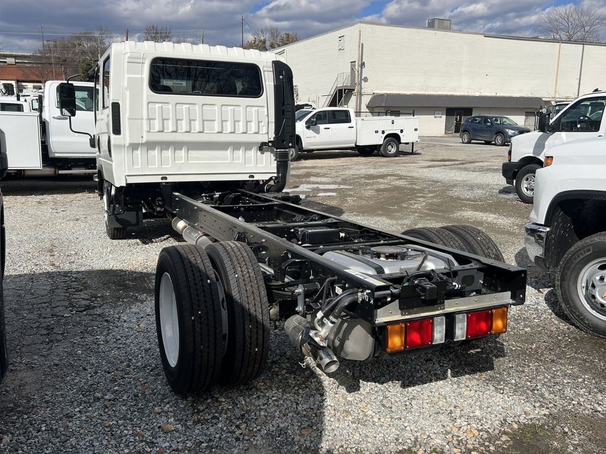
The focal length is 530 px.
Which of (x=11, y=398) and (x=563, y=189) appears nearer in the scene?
(x=11, y=398)

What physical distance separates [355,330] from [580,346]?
2292 millimetres

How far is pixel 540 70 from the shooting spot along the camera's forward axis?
43969 millimetres

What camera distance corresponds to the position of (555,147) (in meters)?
4.88

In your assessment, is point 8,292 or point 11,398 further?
point 8,292

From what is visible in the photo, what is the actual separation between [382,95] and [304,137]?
2023 cm

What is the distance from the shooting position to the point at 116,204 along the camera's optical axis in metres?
6.83

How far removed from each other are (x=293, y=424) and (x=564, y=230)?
3.15 m

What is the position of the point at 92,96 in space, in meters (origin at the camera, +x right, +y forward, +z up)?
(-4.63, 11.56, 2.88)

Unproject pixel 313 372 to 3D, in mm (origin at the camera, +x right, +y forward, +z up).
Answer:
(76, 3635, -1002)

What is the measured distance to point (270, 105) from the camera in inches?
269

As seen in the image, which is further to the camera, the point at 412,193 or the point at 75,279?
the point at 412,193

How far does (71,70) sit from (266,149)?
7109cm

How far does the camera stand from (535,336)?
4.27 metres

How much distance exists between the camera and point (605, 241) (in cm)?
407

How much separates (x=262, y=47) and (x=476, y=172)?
63593 mm

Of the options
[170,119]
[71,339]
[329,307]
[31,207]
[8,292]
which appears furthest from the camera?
[31,207]

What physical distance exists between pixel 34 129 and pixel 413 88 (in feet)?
112

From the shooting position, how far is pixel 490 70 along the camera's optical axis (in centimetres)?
4225

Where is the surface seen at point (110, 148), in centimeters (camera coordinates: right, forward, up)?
(-232, 635, 95)

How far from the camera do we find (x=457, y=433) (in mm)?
2973

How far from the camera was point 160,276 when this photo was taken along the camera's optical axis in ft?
11.9

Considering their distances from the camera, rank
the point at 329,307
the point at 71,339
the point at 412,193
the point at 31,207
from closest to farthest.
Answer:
the point at 329,307 → the point at 71,339 → the point at 31,207 → the point at 412,193
